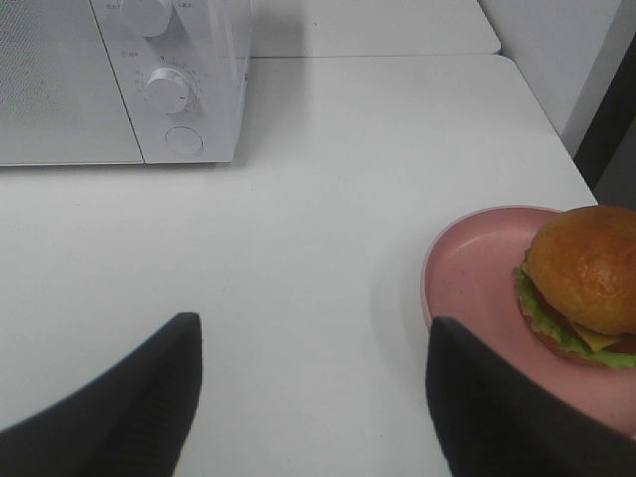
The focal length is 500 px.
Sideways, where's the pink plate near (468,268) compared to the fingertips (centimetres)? right: 13.7
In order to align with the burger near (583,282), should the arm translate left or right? right
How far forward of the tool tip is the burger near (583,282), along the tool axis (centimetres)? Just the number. 18.9
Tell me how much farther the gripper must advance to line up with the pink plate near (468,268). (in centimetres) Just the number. 28.8
